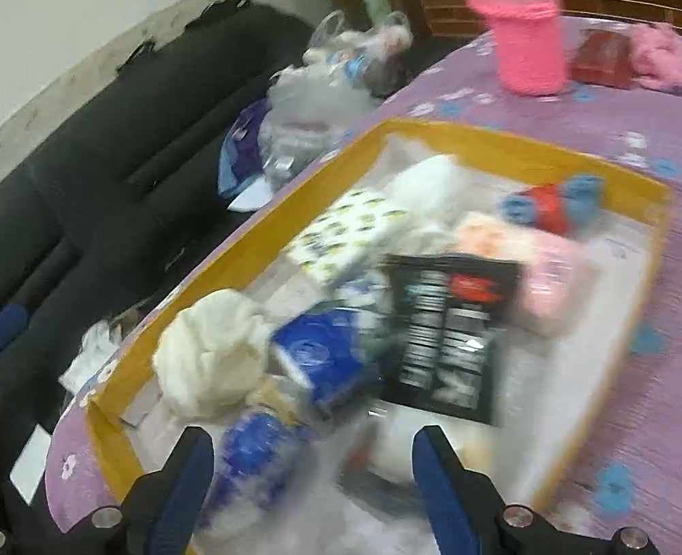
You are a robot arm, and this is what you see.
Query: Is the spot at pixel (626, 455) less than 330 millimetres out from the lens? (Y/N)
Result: Y
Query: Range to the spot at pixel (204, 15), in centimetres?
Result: 105.0 centimetres
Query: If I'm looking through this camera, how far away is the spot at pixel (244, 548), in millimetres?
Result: 162 millimetres
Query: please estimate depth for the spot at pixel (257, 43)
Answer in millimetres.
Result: 1067 millimetres
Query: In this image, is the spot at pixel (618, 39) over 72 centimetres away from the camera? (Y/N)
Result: N
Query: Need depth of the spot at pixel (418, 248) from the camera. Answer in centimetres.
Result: 22.4 centimetres
